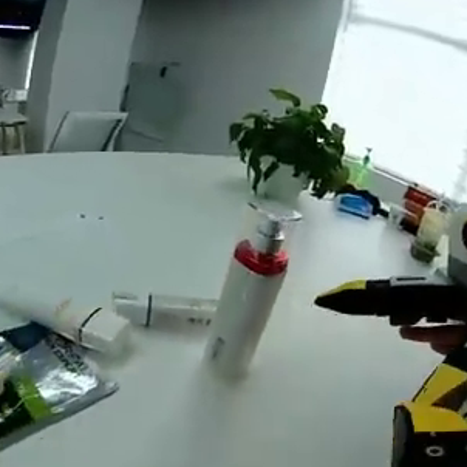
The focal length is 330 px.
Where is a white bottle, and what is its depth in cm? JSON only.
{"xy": [259, 265], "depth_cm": 24.6}
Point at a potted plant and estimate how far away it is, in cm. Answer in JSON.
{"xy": [289, 152], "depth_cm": 84.3}
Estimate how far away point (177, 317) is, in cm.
34.3
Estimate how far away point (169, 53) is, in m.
3.013
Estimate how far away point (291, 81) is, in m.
2.270
